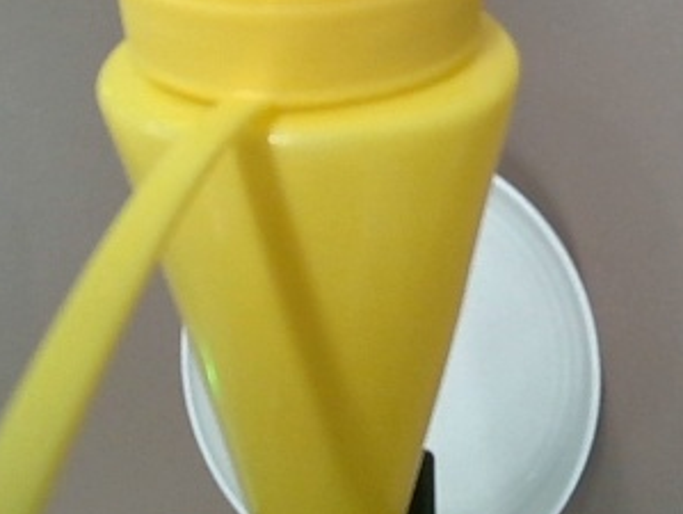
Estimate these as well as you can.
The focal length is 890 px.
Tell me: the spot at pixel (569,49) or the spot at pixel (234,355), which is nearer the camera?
the spot at pixel (234,355)
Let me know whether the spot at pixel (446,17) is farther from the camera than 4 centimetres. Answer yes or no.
yes
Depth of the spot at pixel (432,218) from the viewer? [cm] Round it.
8 centimetres
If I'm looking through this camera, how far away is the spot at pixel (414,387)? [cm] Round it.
10 centimetres
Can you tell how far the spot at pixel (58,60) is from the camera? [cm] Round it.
49 centimetres
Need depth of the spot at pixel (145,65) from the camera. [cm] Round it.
8 centimetres
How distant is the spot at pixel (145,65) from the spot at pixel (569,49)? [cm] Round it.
32 centimetres
